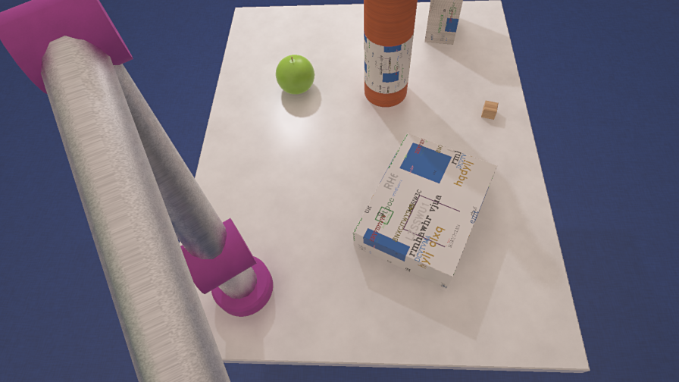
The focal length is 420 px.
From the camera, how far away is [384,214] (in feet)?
2.217

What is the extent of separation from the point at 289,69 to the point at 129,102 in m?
0.471

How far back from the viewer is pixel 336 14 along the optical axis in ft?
3.312

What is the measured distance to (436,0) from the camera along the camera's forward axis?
85.2 centimetres

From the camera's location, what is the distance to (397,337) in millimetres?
635

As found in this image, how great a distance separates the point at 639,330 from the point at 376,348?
110.5cm

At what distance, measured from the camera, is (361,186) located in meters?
0.769

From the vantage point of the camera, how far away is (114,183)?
11.98 inches

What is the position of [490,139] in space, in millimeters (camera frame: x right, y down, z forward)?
(287, -99, 805)

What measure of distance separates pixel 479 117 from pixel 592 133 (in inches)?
43.39

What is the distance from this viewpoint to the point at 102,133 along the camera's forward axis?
0.316m

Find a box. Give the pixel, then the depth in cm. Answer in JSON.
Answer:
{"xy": [424, 209], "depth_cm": 67.6}

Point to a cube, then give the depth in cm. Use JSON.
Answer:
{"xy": [489, 110], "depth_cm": 80.9}

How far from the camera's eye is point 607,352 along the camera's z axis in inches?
50.01

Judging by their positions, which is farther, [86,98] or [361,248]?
[361,248]

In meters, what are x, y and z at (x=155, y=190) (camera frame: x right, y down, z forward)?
(-0.141, 0.000, 0.325)

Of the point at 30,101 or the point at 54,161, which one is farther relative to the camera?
the point at 30,101

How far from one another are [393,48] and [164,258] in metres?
0.563

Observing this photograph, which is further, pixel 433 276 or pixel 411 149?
pixel 411 149
